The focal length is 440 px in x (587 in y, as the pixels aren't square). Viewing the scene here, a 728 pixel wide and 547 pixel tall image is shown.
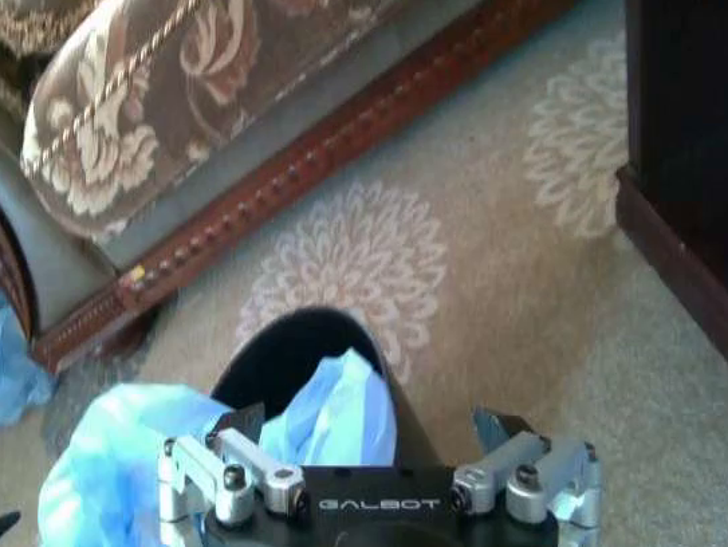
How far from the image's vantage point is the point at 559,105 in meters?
0.814

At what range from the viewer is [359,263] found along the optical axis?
0.839 m

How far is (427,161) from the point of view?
35.38 inches

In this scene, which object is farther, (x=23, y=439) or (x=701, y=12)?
(x=23, y=439)

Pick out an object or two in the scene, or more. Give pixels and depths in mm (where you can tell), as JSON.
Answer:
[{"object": "bin", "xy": [291, 353], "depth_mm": 469}, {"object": "bag", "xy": [341, 406]}]

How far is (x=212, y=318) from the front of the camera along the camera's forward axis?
0.962 meters

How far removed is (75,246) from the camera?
0.830 metres

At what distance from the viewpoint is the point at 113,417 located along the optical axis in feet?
1.143

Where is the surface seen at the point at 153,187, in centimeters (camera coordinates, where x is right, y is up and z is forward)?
(-36.0, 11.1, 72.8)

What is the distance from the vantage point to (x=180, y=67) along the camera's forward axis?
2.143ft

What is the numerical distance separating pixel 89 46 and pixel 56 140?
0.405 ft

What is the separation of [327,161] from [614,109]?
1.664ft

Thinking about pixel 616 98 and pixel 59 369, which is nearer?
pixel 616 98

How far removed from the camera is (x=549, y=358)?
0.591m

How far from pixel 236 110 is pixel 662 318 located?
2.091 feet

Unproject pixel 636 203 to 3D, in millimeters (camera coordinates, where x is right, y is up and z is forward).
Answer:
(352, 69, 583)

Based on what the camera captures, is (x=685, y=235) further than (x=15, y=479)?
No

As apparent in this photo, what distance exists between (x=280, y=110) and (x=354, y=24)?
0.659 ft
